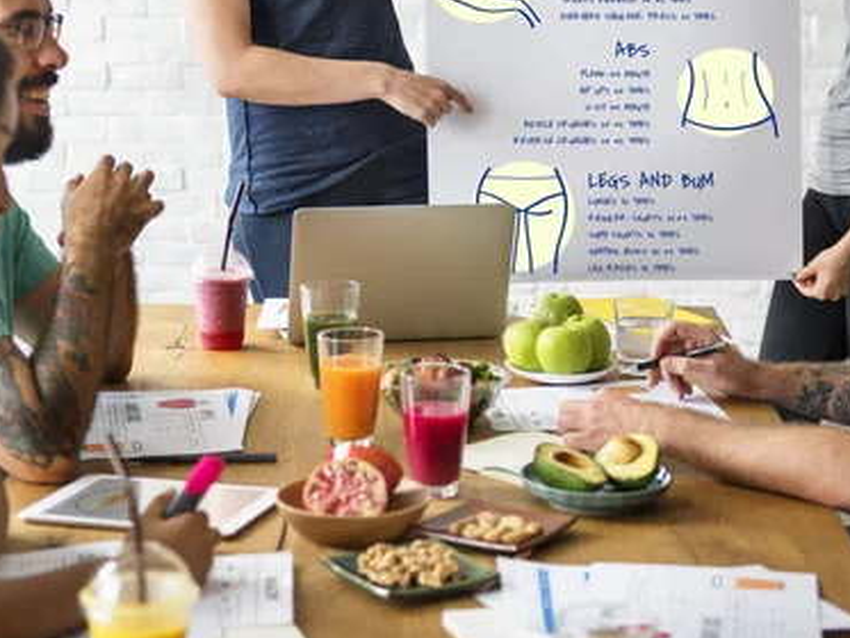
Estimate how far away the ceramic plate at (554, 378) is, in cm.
218.0
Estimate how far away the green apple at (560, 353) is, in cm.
217.6
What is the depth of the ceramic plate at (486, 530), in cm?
155.2
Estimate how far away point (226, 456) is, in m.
1.81
